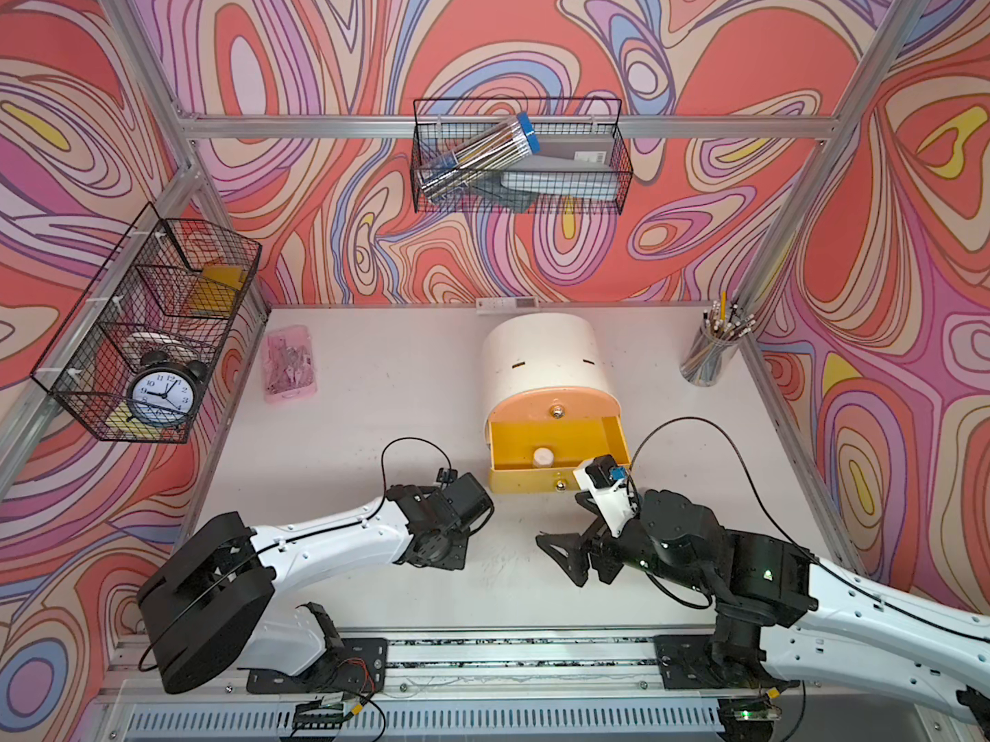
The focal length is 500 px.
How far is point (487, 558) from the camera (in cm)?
85.8
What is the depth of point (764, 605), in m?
0.50
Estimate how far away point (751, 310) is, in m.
1.24
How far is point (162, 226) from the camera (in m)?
0.83
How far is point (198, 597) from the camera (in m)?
0.42
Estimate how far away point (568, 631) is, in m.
0.79
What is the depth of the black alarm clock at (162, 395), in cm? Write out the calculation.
Physical span ≈ 9.0 cm
Edge pixels: (153, 428), (172, 362)
Span in pixels = √((172 - 153)² + (428 - 362)²) = 69 px
Distance from the camera = focal length × physical span / span in pixels = 500 × 9.0 / 69 = 65.2 cm
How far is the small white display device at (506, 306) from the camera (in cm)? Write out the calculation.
Physical span ≈ 15.6 cm
Edge pixels: (474, 307), (539, 304)
Span in pixels = √((539 - 474)² + (307 - 304)²) = 65 px
Distance from the camera = focal length × physical span / span in pixels = 500 × 15.6 / 65 = 120.0 cm
